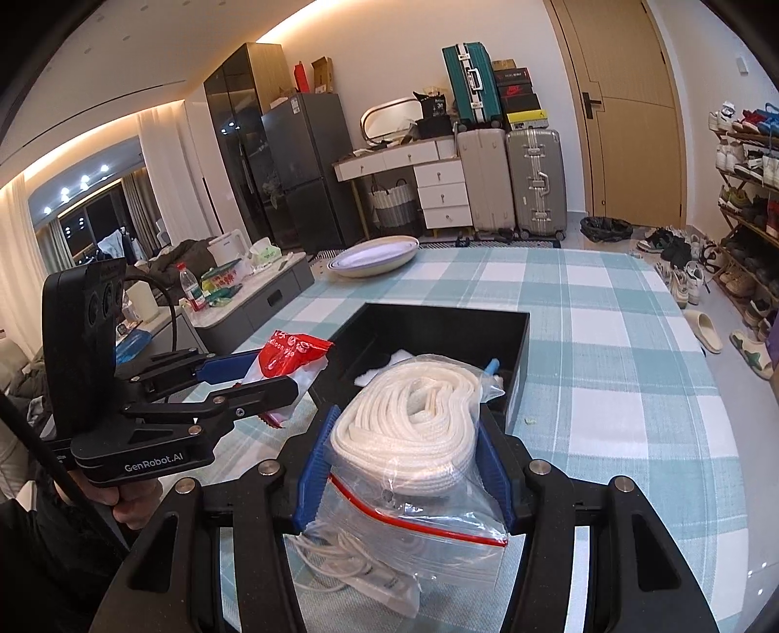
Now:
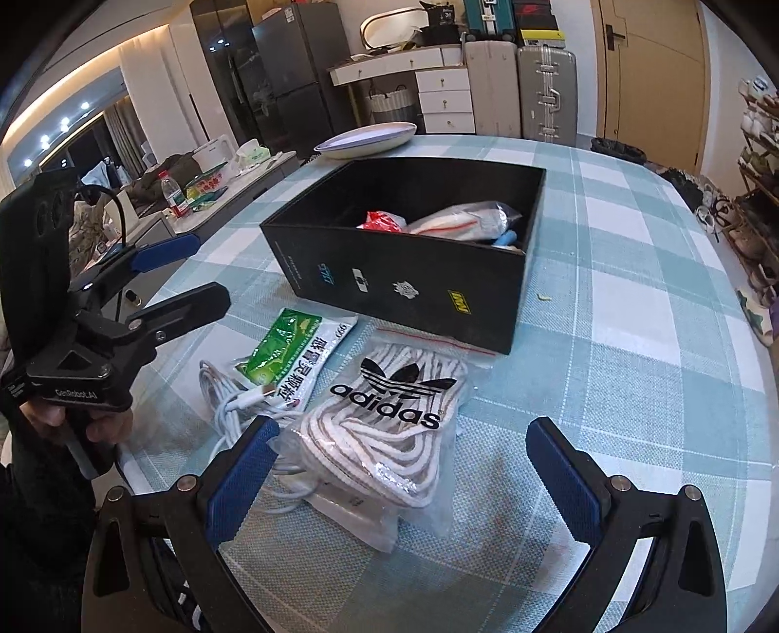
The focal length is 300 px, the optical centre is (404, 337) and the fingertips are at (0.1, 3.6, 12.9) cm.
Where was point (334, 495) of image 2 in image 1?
[372, 581]
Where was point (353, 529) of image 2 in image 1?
[386, 602]
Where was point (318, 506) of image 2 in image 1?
[359, 588]
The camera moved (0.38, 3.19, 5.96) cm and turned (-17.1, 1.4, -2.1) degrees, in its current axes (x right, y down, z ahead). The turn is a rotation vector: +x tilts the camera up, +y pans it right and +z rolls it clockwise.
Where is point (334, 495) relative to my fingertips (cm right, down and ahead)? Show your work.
Match in image 1: (372, 581)
Lens distortion: too large to triangulate
Depth ≈ 12.7 cm
Right of the camera ≈ -3.3 cm
Down from the camera ≈ 7.6 cm
Offset = (right, down, depth) - fingertips = (-3.3, 7.6, 12.7) - (0.1, 3.6, 12.9) = (-3.4, 4.0, -0.2) cm
Is that point where the fingertips would close? no
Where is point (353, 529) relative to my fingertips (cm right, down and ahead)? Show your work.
Match in image 1: (386, 602)
Lens distortion: too large to triangulate
Depth ≈ 11.5 cm
Right of the camera ≈ -2.3 cm
Down from the camera ≈ 8.7 cm
Offset = (right, down, depth) - fingertips = (-2.3, 8.7, 11.5) - (0.1, 3.6, 12.9) = (-2.4, 5.1, -1.4) cm
Is that point where the fingertips would close? no
